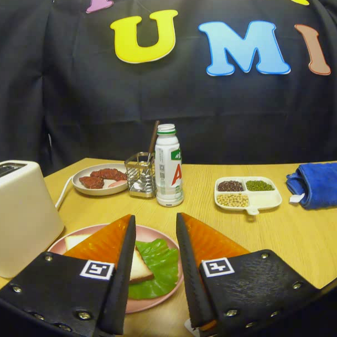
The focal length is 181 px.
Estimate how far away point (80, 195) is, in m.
0.47
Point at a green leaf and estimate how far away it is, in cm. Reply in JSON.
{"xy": [158, 266], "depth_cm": 20.5}
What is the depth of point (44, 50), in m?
0.77
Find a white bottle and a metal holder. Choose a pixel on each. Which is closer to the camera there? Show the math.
White bottle: pixel (168, 165), depth ≈ 38.1 cm
Metal holder: pixel (140, 175), depth ≈ 46.6 cm
Compare the depths: 38.1 < 46.6
Closer: white bottle
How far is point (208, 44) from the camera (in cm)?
60.9
